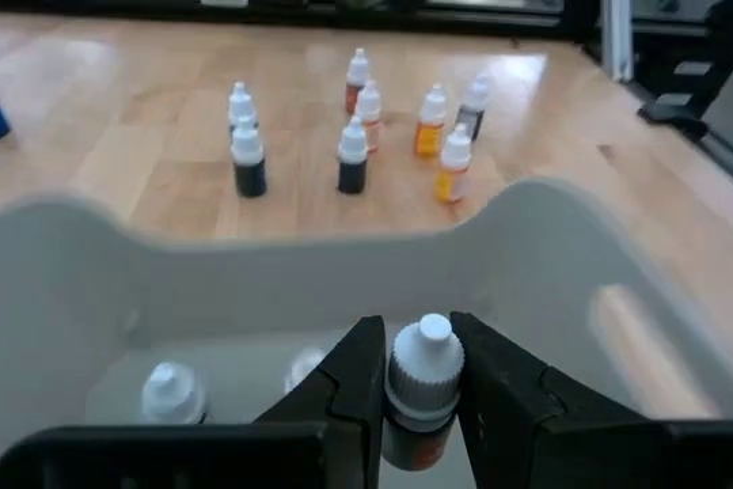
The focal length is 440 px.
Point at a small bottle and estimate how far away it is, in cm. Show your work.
Pixel: (432, 114)
Opposite edges: (425, 156), (437, 84)
Span in the image = √((437 - 425)² + (156 - 84)²) = 73 px
True span ≈ 4.8 cm
Depth = focal length × true span / span in the image = 440 × 4.8 / 73 = 28.9 cm
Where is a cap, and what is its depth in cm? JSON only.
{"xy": [426, 361], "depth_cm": 8.1}
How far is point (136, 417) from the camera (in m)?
0.162
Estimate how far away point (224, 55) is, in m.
0.408
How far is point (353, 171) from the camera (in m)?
0.259
